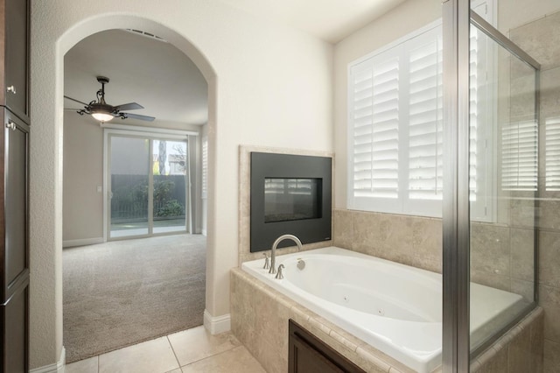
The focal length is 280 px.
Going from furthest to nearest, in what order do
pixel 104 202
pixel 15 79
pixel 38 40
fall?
pixel 104 202 > pixel 38 40 > pixel 15 79

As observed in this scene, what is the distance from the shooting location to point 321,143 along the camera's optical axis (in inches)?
116

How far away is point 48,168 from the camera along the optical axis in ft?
5.58

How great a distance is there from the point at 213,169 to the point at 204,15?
1.24m

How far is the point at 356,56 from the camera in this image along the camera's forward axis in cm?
278

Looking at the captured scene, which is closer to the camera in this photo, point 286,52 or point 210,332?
point 210,332

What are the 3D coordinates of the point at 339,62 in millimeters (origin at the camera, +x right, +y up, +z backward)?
(646, 1334, -2975)

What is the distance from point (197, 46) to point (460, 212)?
2.15 metres

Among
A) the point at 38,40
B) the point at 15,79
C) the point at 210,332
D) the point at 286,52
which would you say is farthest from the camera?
the point at 286,52

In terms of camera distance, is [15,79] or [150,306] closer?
[15,79]

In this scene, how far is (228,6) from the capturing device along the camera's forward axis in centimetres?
235

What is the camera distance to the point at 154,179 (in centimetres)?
631

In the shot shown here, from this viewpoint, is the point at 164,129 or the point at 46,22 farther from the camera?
the point at 164,129

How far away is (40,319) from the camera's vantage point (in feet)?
5.52

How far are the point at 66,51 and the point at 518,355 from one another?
2.93m

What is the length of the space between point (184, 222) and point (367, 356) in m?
6.21

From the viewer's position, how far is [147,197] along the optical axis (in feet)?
20.4

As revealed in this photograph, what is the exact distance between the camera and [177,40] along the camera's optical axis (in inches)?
86.4

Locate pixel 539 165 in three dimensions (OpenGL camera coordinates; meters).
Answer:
(1.07, 0.09, -1.13)

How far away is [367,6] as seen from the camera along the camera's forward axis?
7.86ft

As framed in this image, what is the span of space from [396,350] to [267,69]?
2354mm

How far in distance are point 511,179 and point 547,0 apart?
709mm

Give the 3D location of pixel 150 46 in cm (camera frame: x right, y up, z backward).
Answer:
(-141, 152, -301)
